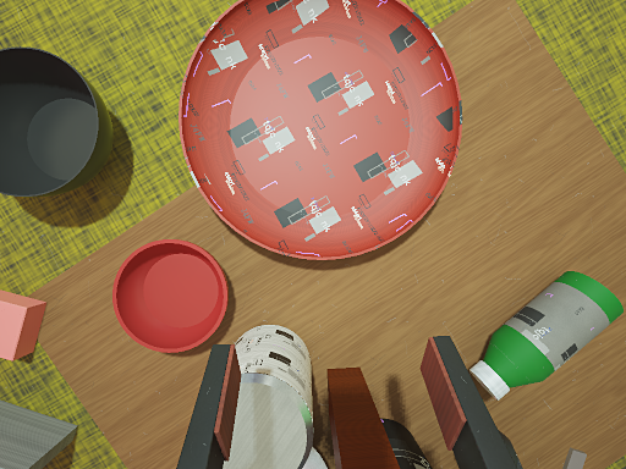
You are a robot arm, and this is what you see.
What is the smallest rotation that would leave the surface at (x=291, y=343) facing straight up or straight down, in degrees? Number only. 90
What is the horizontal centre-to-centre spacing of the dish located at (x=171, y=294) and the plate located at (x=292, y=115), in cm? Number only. 19.3
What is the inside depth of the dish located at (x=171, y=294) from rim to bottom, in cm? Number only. 2.4
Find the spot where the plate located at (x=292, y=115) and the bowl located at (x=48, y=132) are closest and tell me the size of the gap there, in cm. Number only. 5.1
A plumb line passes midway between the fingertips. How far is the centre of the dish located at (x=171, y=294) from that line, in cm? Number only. 12.2
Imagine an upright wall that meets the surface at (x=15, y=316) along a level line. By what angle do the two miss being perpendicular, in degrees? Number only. 0
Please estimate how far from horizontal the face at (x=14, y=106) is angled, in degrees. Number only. 60
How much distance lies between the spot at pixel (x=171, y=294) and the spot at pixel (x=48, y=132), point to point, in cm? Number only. 17.7
